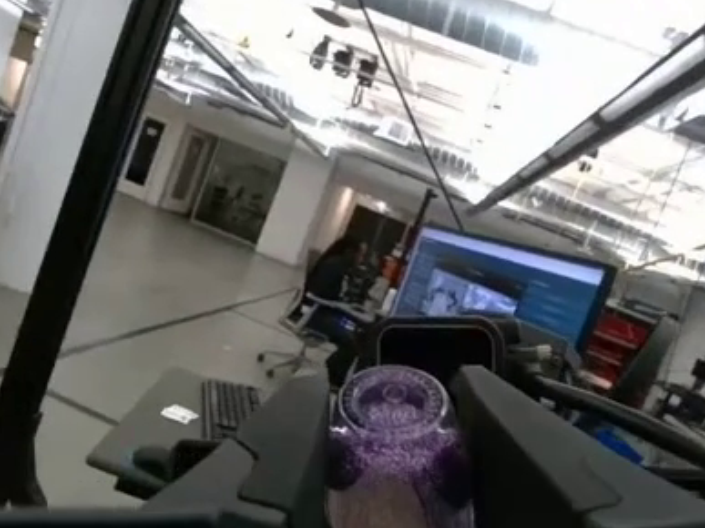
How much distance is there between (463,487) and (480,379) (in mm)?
17

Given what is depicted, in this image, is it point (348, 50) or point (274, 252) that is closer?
point (348, 50)

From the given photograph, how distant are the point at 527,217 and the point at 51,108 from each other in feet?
11.90

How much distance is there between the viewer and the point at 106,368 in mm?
3488

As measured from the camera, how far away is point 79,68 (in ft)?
12.83

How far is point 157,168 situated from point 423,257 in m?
4.99

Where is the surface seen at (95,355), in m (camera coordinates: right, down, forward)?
(-1.600, 0.574, 3.586)

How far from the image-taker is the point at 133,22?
22.52 inches

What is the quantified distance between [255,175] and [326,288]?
196.1 cm

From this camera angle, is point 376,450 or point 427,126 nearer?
point 376,450

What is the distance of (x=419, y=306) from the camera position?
4.462 ft

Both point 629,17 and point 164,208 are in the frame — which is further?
point 164,208

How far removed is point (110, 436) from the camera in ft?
3.52

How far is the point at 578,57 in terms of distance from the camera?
9.315 feet

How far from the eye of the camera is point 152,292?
503.0cm

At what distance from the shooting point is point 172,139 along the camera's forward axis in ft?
19.10

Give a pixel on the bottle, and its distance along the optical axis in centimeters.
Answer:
(392, 437), 9.0 centimeters

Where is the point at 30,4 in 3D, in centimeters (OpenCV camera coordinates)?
(-271.3, -218.0, 492.6)
